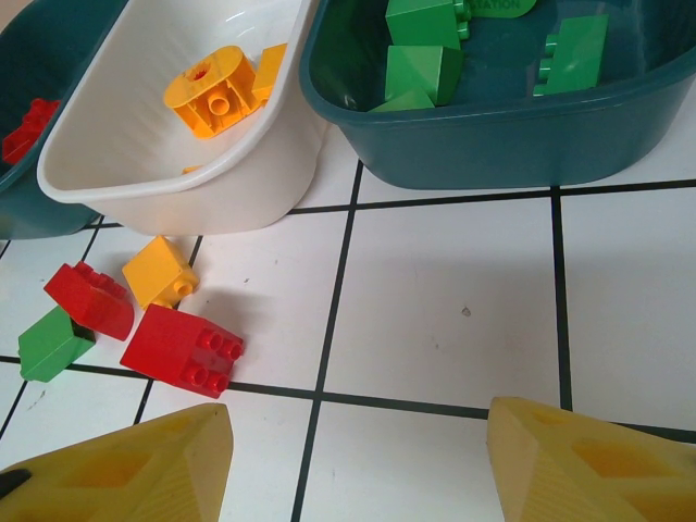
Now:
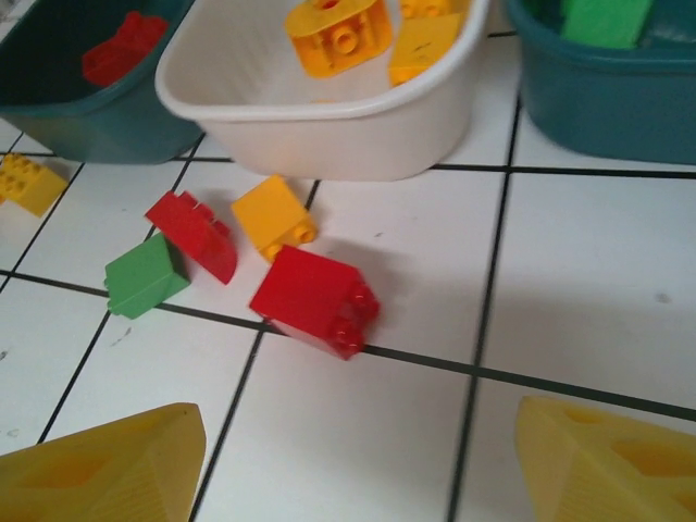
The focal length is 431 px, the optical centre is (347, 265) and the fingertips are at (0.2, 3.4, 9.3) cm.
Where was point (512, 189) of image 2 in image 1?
[354, 226]
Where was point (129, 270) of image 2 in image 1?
[38, 338]
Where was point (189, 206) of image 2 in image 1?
[83, 275]
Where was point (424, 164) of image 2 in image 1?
[281, 211]
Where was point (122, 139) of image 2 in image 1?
[32, 218]
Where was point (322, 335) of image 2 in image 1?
[177, 381]
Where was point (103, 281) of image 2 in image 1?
[18, 351]
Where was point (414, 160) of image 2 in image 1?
[268, 210]
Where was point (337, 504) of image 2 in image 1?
out of view
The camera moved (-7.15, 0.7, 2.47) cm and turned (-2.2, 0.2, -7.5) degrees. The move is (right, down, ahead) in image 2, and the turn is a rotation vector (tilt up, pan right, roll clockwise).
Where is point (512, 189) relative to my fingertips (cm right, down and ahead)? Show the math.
Same point in image 1: (354, 226)
Lens distortion: small
With the camera's turn undone = (354, 226) rotated by (2.2, -0.2, 7.5) degrees = (359, 210)
Disparity in x = 359 - 512 = -153 px
Pixels from centre = 359 - 347 = 12 px
Depth = (focal length · move right - pixels from centre · move ahead) / disparity = (431 · (-7.15) - 12 · 2.47) / (-153) = (-3081.65 - 29.64) / (-153) = -3111.29 / (-153) = 20.3 cm
Right of the camera = (x - centre x) · depth / focal length = (512 - 347) · 20.3 / 431 = 7.8 cm
Down from the camera = (y - centre y) · depth / focal length = (189 - 265) · 20.3 / 431 = -3.6 cm
From the fingertips = (right, down, depth) - fingertips = (7.8, -3.6, 20.3) - (0.2, 3.4, 9.3) = (7.6, -7.0, 11.0) cm
Would the fingertips close on that exact spot? no
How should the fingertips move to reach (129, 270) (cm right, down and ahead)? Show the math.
Same point in image 1: (38, 338)
Lens distortion: small
With the camera's turn undone = (38, 338) rotated by (2.2, -0.2, 7.5) degrees = (31, 280)
Disparity in x = 31 - 129 = -98 px
Pixels from centre = 31 - 347 = -316 px
Depth = (focal length · move right - pixels from centre · move ahead) / disparity = (431 · (-7.15) - (-316) · 2.47) / (-98) = (-3081.65 - (-780.52)) / (-98) = -2301.13 / (-98) = 23.5 cm
Right of the camera = (x - centre x) · depth / focal length = (129 - 347) · 23.5 / 431 = -11.9 cm
Down from the camera = (y - centre y) · depth / focal length = (270 - 265) · 23.5 / 431 = 0.3 cm
From the fingertips = (right, down, depth) - fingertips = (-11.9, 0.3, 23.5) - (0.2, 3.4, 9.3) = (-12.1, -3.1, 14.2) cm
Would the fingertips close on that exact spot? no
